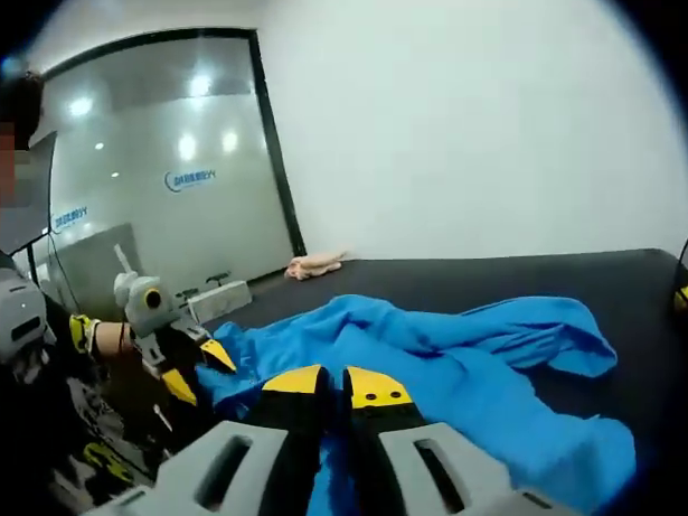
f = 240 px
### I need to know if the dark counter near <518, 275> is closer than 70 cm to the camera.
yes

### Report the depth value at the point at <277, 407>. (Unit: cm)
approx. 6.8 cm

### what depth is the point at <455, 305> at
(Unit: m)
approx. 0.339 m

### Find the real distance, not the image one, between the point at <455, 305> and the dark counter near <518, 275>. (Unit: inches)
approx. 6.1 in

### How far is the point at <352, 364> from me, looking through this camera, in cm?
approx. 21.6 cm

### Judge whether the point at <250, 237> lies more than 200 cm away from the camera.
no

